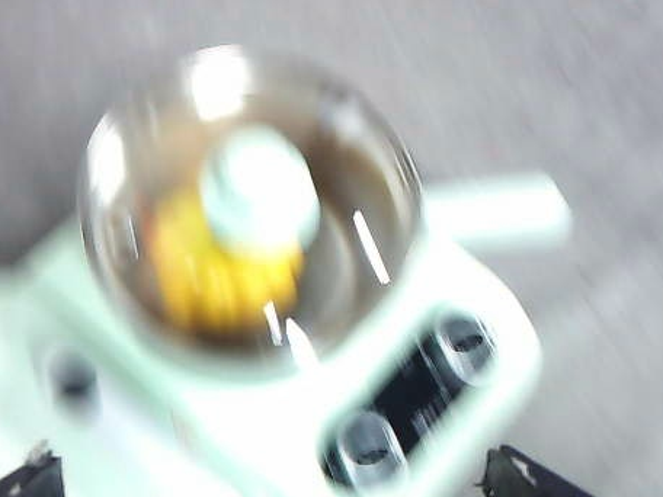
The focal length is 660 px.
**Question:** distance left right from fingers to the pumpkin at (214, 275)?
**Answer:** left by 3.0 centimeters

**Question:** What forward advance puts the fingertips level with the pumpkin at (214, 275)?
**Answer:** approximately 18.6 centimeters

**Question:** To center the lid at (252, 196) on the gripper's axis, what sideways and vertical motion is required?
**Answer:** left by 1.1 centimeters, up by 2.2 centimeters

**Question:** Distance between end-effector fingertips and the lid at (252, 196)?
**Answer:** approximately 15.9 centimeters

